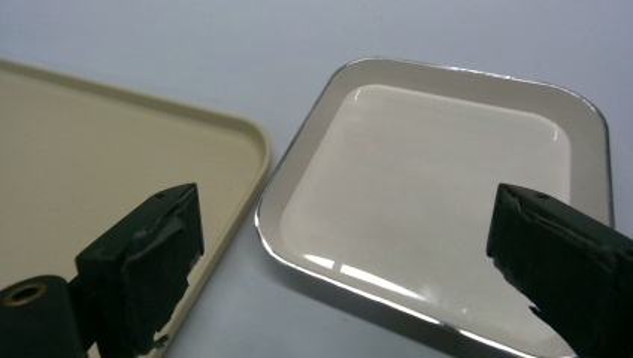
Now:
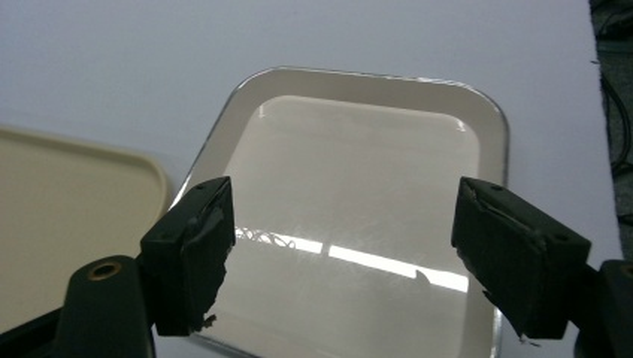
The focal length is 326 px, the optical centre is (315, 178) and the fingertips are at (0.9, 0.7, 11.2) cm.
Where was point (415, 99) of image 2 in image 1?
[506, 97]
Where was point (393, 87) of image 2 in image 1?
[486, 83]
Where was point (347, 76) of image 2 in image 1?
[441, 70]
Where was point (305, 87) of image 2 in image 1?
[397, 78]
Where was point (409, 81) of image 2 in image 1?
[504, 79]
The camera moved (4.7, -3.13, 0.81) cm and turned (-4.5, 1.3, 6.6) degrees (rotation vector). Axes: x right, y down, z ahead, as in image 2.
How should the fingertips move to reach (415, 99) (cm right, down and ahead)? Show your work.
In image 1: (506, 97)
Lens distortion: small
Without the rotation = (506, 97) rotated by (4.5, -1.3, -6.6) degrees = (489, 49)
Parallax in x = 489 - 415 = 74 px
Pixels from centre = 489 - 315 = 174 px
Depth = (focal length × move right - pixels from centre × move ahead) / parallax = (326 × 4.7 - 174 × 0.81) / 74 = (1532.2 - 140.94) / 74 = 1391.26 / 74 = 18.8 cm
Right of the camera = (x - centre x) × depth / focal length = (415 - 315) × 18.8 / 326 = 5.8 cm
Down from the camera = (y - centre y) × depth / focal length = (99 - 178) × 18.8 / 326 = -4.6 cm
From the fingertips = (right, down, depth) - fingertips = (5.8, -4.6, 18.8) - (0.9, 0.7, 11.2) = (4.9, -5.3, 7.6) cm
Between the fingers? no
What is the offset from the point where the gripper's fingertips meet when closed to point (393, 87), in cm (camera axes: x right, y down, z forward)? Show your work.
In image 1: (486, 83)
Lens distortion: small
Without the rotation = (486, 83) rotated by (4.5, -1.3, -6.6) degrees = (468, 37)
Parallax in x = 468 - 393 = 75 px
Pixels from centre = 468 - 315 = 153 px
Depth = (focal length × move right - pixels from centre × move ahead) / parallax = (326 × 4.7 - 153 × 0.81) / 75 = (1532.2 - 123.93) / 75 = 1408.27 / 75 = 18.8 cm
Right of the camera = (x - centre x) × depth / focal length = (393 - 315) × 18.8 / 326 = 4.5 cm
Down from the camera = (y - centre y) × depth / focal length = (87 - 178) × 18.8 / 326 = -5.2 cm
From the fingertips = (right, down, depth) - fingertips = (4.5, -5.2, 18.8) - (0.9, 0.7, 11.2) = (3.6, -5.9, 7.6) cm
Between the fingers? no
